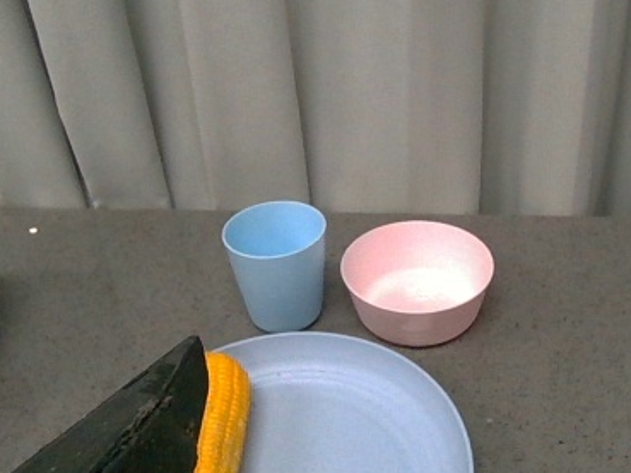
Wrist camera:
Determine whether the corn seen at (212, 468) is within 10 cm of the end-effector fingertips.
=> no
